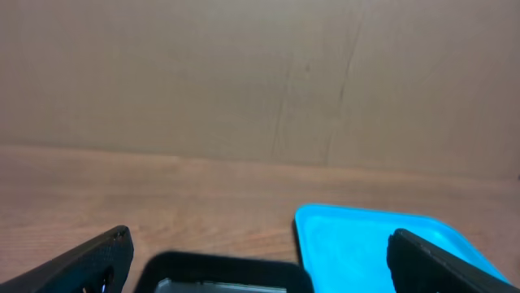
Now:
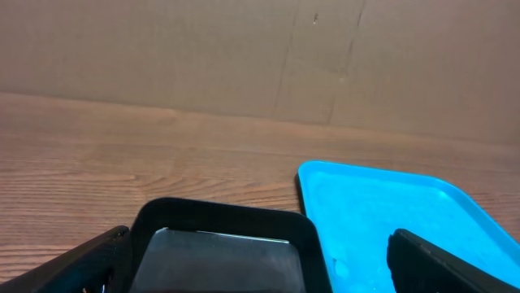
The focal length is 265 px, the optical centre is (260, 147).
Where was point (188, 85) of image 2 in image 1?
[190, 133]
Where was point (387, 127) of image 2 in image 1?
[382, 165]
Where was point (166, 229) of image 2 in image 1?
[169, 281]
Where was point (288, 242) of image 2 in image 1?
[284, 290]
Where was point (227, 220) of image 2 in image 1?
[227, 272]
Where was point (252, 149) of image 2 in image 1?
[251, 194]
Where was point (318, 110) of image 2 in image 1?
[314, 152]
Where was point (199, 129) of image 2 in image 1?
[200, 176]
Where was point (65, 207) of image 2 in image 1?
hidden
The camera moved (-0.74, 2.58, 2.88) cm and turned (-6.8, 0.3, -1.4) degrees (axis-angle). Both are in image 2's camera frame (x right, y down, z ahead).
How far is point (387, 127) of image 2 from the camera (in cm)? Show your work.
In image 1: (382, 165)
Lens distortion: small
With the camera's turn undone = (382, 165) rotated by (6.8, -0.3, 1.4) degrees = (380, 136)
Shift in y = 136 - 127 = 9 px, too small to triangulate
Depth by eye: about 70.6 cm
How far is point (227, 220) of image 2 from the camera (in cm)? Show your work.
In image 1: (227, 272)
Lens distortion: small
With the camera's turn undone = (227, 272) rotated by (6.8, -0.3, 1.4) degrees = (225, 235)
Shift in y = 235 - 220 = 15 px
Pixels from centre = 235 - 147 = 88 px
Depth = (focal length * move down - pixels from centre * move ahead) / shift = (265 * 2.58 - 88 * 2.88) / 15 = (683.7 - 253.44) / 15 = 430.26 / 15 = 28.7 cm
